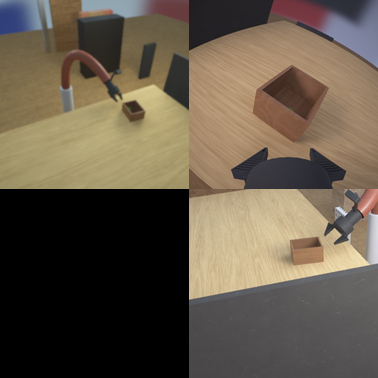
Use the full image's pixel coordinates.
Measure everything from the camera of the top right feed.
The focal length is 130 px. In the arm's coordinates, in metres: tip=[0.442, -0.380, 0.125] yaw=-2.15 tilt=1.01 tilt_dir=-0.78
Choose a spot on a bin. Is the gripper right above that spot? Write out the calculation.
Bin: at (290, 95)
Going straight down, the gripper lands at: (280, 159)
Error right in the picture: about 0.016 m
Error up in the picture: about 0.155 m
Picture right, in the arm's axes = (cos(yaw), sin(yaw)) = (cos(-2.15), sin(-2.15)) = (-0.547, -0.837)
Picture up, in the arm's axes = (-sin(yaw), cos(yaw)) = (0.837, -0.547)
Move = error right * picture right + error up * picture up = 0.016 * (-0.547, -0.837) + 0.155 * (0.837, -0.547) = (0.121, -0.098) m
Goal = tip + move = (0.442, -0.380) + (0.121, -0.098) = (0.563, -0.478) m
Distance to move = sqrt(0.121^2 + (-0.098)^2) = 0.156 m
Lined up (within 0.02 m)? 0.156 >= 0.02, so no
